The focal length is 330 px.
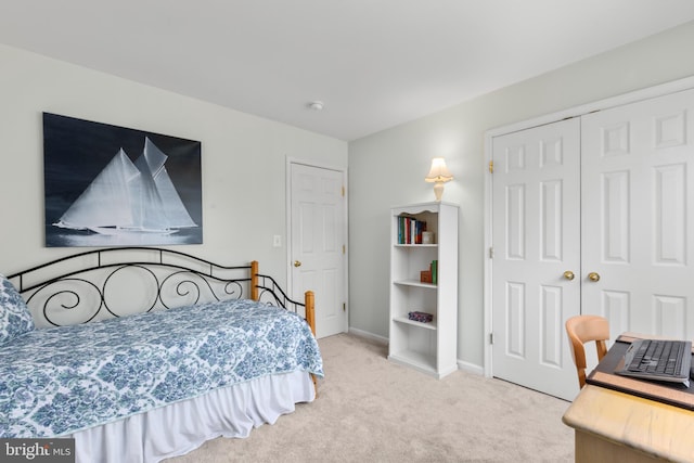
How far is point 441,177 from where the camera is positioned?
2947 mm

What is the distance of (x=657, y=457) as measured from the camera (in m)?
0.69

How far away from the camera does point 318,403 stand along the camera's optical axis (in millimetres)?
2305

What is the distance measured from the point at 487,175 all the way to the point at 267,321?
2091 mm

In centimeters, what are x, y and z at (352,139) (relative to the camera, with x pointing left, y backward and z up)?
(-7, -396, 111)

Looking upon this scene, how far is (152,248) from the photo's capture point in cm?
260

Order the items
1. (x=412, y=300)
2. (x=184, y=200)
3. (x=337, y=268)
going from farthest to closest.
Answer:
(x=337, y=268) > (x=412, y=300) > (x=184, y=200)

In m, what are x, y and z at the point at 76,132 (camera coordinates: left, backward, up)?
(1.88, -2.28, 0.69)

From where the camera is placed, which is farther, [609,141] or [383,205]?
[383,205]

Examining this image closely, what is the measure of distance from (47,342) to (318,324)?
2403 mm

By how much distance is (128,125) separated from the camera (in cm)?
252

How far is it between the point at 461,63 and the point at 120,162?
258cm

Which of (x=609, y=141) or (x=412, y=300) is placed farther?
(x=412, y=300)

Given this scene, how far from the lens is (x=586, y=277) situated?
225 centimetres

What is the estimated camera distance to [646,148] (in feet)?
6.59

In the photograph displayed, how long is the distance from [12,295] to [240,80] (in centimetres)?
201

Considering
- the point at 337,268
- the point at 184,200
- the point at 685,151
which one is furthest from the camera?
the point at 337,268

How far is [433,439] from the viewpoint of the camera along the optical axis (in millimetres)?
1895

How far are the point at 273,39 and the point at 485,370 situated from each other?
9.61 feet

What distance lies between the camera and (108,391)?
1.60 meters

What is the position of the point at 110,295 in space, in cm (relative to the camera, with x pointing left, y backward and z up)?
(175, -243, -47)

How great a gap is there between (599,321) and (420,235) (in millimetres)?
1674
